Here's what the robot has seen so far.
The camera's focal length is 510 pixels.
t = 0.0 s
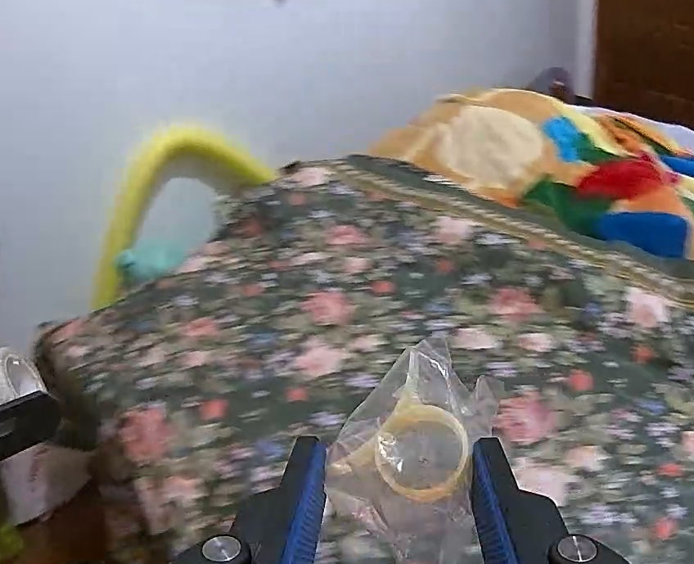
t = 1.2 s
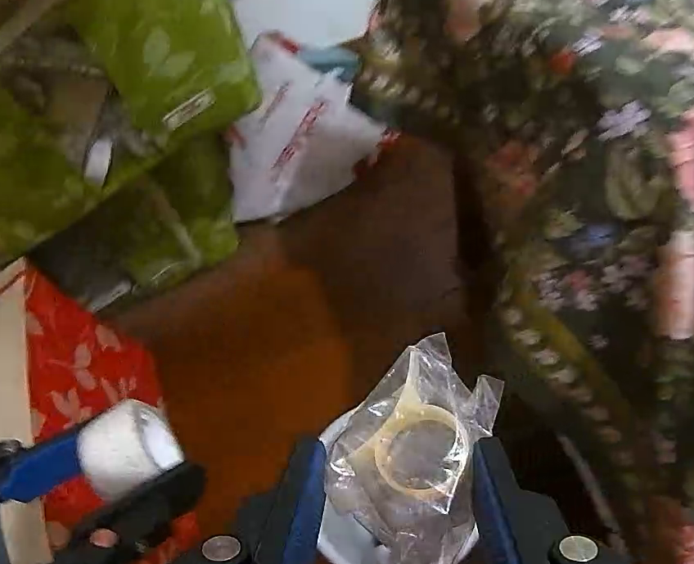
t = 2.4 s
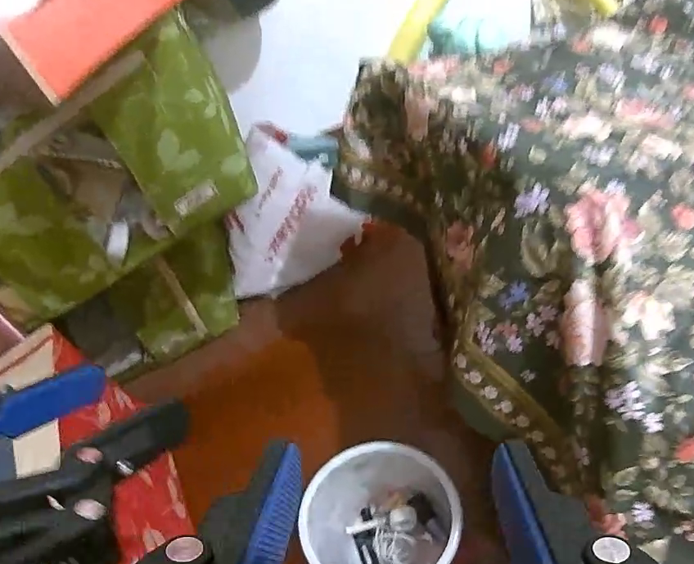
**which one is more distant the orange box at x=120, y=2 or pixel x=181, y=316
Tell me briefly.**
Pixel x=181, y=316 is more distant.

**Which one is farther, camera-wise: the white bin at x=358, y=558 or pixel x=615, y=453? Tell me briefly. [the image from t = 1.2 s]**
The white bin at x=358, y=558, by depth.

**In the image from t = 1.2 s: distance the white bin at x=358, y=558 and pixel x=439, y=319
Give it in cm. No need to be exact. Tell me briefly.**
Looks like 37 cm.

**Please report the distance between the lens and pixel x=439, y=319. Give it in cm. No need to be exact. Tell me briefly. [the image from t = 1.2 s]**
Its depth is about 73 cm.

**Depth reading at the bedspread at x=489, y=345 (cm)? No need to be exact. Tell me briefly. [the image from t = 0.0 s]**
Close to 52 cm.

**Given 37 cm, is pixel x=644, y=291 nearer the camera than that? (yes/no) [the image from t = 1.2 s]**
yes

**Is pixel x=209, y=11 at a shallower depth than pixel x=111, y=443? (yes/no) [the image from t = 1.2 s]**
no

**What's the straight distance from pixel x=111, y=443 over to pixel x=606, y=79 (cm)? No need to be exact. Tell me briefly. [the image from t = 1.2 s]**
~29 cm

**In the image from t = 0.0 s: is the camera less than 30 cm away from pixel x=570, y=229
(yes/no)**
no

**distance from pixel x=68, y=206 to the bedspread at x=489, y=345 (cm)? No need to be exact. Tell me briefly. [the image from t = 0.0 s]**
My estimate is 102 cm.

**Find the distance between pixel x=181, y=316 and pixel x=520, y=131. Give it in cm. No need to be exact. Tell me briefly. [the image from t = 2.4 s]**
I'd say 69 cm.

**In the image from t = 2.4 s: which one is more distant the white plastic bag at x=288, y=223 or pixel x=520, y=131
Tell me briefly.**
I think the white plastic bag at x=288, y=223.

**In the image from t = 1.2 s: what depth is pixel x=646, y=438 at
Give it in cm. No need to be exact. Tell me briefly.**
Roughly 25 cm from the viewpoint.

